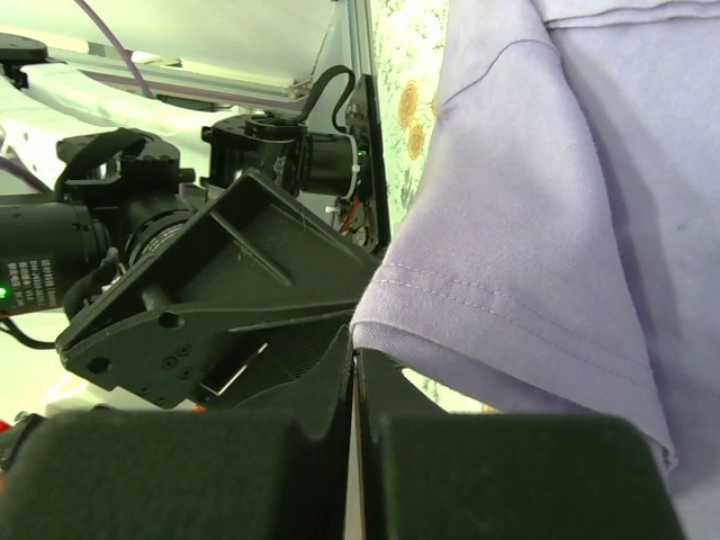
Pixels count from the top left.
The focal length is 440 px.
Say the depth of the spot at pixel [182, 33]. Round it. approx. 65 centimeters
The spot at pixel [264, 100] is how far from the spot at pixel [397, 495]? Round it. approx. 81 centimeters
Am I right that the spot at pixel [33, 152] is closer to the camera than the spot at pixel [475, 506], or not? no
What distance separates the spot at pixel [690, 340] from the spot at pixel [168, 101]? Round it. approx. 76 centimeters
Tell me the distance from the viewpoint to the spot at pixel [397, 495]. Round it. approx. 3 centimeters
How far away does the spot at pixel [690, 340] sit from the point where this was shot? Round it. approx. 14 centimeters
